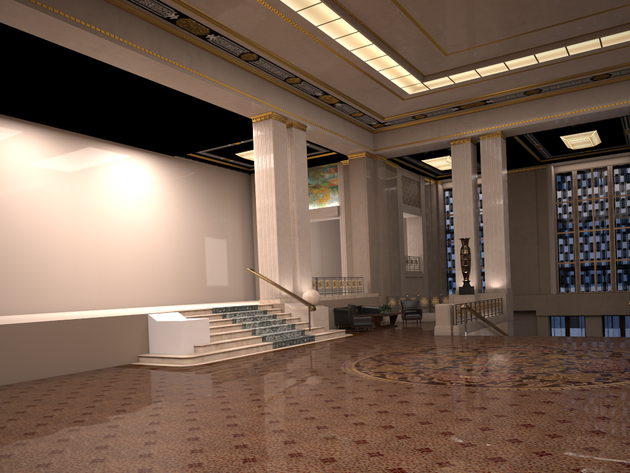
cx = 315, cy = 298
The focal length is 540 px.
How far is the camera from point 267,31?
12523 mm

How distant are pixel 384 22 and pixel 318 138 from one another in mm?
5768

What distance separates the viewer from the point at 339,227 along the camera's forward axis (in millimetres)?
29716

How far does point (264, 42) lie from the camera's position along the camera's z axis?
1304 centimetres

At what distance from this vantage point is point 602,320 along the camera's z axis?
74.6 ft

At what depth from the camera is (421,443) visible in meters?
4.49

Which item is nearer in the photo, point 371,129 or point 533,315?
point 371,129

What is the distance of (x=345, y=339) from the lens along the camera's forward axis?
45.9ft

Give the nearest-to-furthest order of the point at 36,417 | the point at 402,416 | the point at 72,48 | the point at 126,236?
1. the point at 402,416
2. the point at 36,417
3. the point at 72,48
4. the point at 126,236

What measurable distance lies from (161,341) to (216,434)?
6.30 m

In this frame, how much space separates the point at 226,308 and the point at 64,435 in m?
8.65

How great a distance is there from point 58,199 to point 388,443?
47.5 ft

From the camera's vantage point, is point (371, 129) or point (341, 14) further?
point (371, 129)

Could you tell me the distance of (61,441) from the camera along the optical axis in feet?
16.6

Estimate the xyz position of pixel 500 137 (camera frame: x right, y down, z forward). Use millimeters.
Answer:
(6220, -5397, 18174)

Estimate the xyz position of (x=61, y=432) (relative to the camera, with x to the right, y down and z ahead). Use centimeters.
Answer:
(-252, 133, 538)

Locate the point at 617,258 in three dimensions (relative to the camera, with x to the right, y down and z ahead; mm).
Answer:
(12770, -1679, 22891)

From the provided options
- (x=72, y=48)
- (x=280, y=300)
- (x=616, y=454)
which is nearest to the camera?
(x=616, y=454)

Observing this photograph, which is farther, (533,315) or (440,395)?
(533,315)

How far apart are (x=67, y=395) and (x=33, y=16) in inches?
269

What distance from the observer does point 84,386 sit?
8185mm

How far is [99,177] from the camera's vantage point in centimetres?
1700

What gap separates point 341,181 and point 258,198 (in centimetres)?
671
